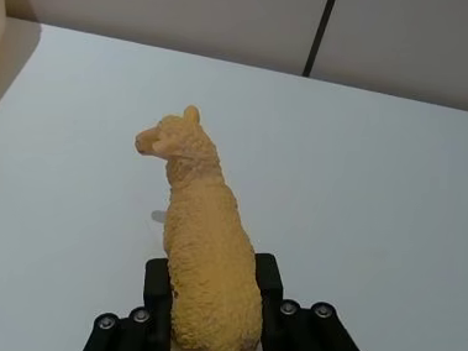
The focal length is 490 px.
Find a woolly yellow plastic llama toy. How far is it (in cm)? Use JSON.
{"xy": [201, 220], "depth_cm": 15.9}
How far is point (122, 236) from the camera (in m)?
0.209
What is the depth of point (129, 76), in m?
0.273
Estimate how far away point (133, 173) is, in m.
0.230
